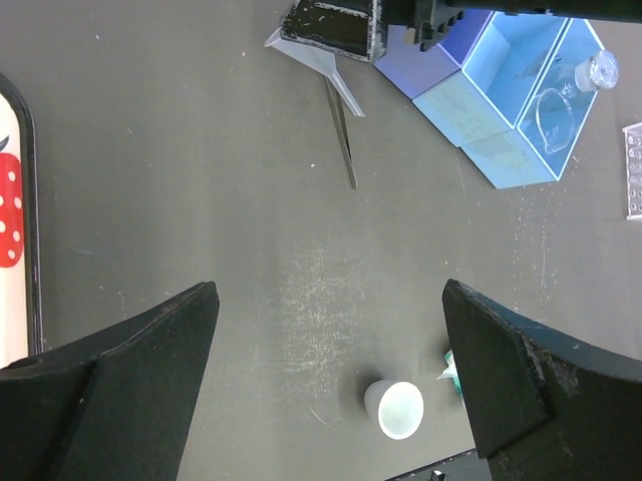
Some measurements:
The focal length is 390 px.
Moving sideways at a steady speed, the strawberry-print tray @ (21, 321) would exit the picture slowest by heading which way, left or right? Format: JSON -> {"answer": "right"}
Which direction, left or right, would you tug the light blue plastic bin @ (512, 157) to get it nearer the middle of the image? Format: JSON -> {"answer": "left"}
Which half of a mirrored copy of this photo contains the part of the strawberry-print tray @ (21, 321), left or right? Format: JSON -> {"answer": "right"}
